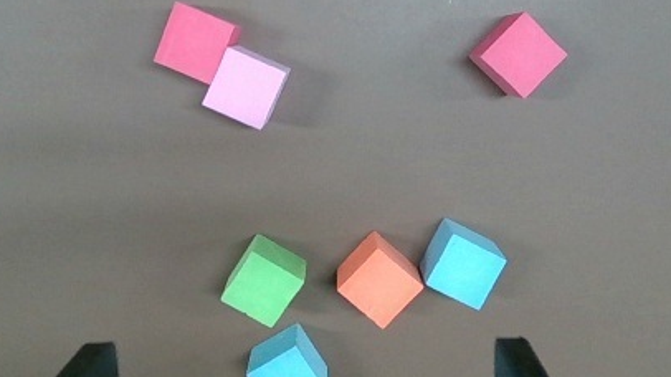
Question: If you walked around to the far side and faced the camera, would the orange block at (x=377, y=278) be on your right or left relative to the green block at (x=268, y=276)?
Answer: Left

Question: Which half of the photo, left or right, would you crop off to get rid of the pink block at (x=518, y=55)?
Answer: Right

Question: Seen from behind a backlit sign showing this photo, does the pink block at (x=518, y=55) appear to the left or right of the orange block at (x=377, y=278)?
Answer: Left

